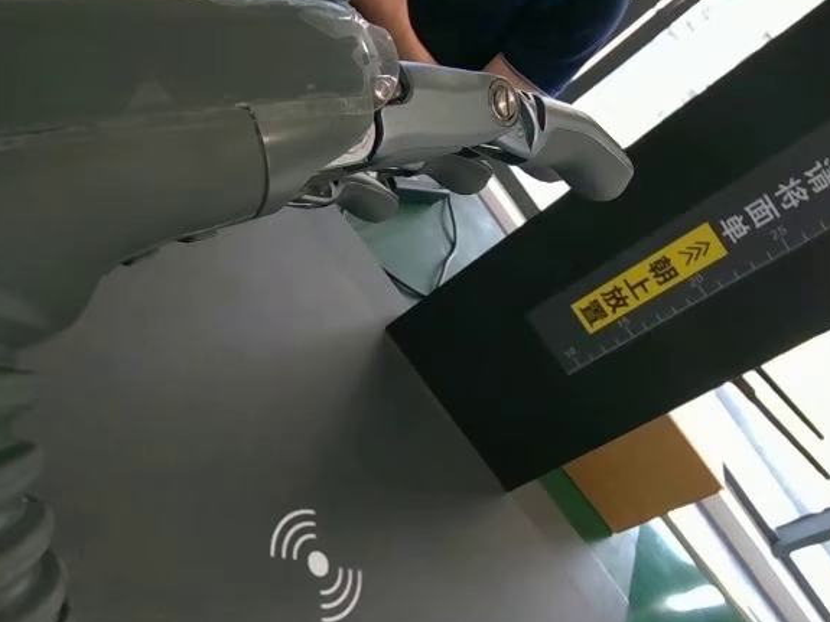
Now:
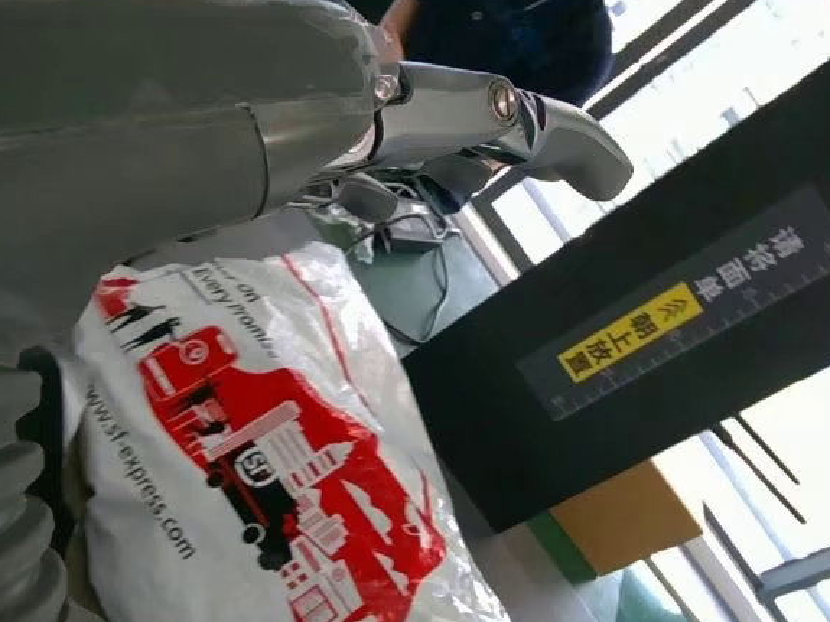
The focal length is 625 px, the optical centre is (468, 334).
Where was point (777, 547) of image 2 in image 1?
[793, 503]
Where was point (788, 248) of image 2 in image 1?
[824, 182]
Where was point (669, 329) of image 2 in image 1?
[690, 274]
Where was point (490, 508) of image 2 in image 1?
[500, 465]
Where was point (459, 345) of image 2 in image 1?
[464, 297]
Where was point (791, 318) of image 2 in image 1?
[823, 260]
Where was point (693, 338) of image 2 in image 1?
[716, 283]
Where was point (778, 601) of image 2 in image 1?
[793, 555]
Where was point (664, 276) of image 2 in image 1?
[684, 218]
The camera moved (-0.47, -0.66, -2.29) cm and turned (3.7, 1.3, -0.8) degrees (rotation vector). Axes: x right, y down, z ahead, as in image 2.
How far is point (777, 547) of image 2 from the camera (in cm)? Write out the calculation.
In image 1: (793, 503)
Lens distortion: small
Without the rotation = (793, 503) rotated by (-3.7, -1.3, 0.8) degrees = (779, 549)
Shift in x = 779 - 777 = 2 px, too small to triangulate
Estimated depth ≈ 306.4 cm
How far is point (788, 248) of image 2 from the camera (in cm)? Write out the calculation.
In image 1: (824, 182)
Lens distortion: small
Without the rotation = (824, 182) rotated by (-3.7, -1.3, 0.8) degrees = (803, 230)
Shift in y = 230 - 248 = -18 px
Pixels from centre = 230 - 334 = -104 px
Depth = (focal length × move down - pixels from centre × move ahead) / shift = (625 × (-0.66) - (-104) × (-2.29)) / (-18) = (-412.5 - 238.16) / (-18) = -650.66 / (-18) = 36.1 cm
